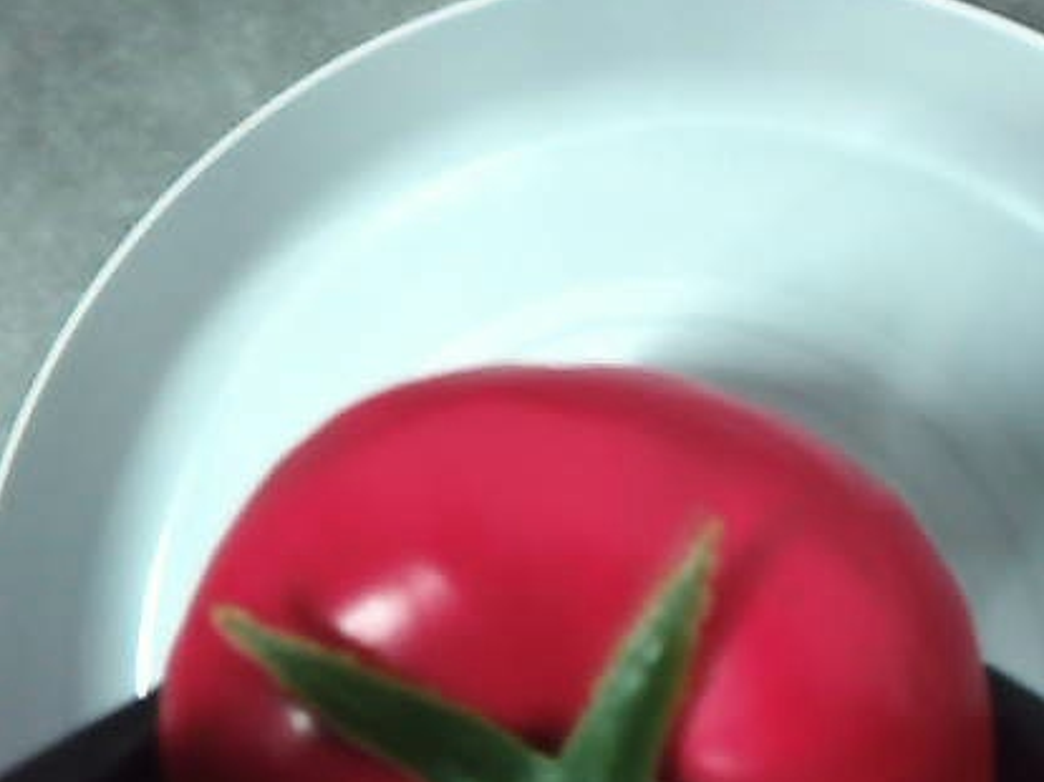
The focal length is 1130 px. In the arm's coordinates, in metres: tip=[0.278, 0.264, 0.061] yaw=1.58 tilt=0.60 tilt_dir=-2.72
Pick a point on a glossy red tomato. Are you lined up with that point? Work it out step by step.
Glossy red tomato: at (588, 614)
Where the gripper would land if lowered vertically: (591, 703)
Gap right in the picture ≈ 0.007 m
Gap up in the picture ≈ 0.009 m
Picture right, in the arm's axes = (cos(yaw), sin(yaw)) = (cos(1.58), sin(1.58)) = (-0.009, 1.000)
Picture up, in the arm's axes = (-sin(yaw), cos(yaw)) = (-1.000, -0.009)
Move = gap right × picture right + gap up × picture up = 0.007 × (-0.009, 1.000) + 0.009 × (-1.000, -0.009) = (-0.009, 0.007) m
Target = tip + move = (0.278, 0.264) + (-0.009, 0.007) = (0.269, 0.271) m
Length of the move = √((-0.009)² + 0.007²) = 0.011 m
Lined up (within 0.02 m)? 0.011 < 0.02, so yes
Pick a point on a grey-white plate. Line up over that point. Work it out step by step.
Grey-white plate: at (765, 160)
Where the gripper would land if lowered vertically: (591, 703)
Gap right in the picture ≈ 0.018 m
Gap up in the picture ≈ 0.071 m
Picture right, in the arm's axes = (cos(yaw), sin(yaw)) = (cos(1.58), sin(1.58)) = (-0.009, 1.000)
Picture up, in the arm's axes = (-sin(yaw), cos(yaw)) = (-1.000, -0.009)
Move = gap right × picture right + gap up × picture up = 0.018 × (-0.009, 1.000) + 0.071 × (-1.000, -0.009) = (-0.071, 0.017) m
Target = tip + move = (0.278, 0.264) + (-0.071, 0.017) = (0.207, 0.281) m
Length of the move = √((-0.071)² + 0.017²) = 0.073 m
Lined up to begin with (within 0.02 m)? 0.073 ≥ 0.02, so no
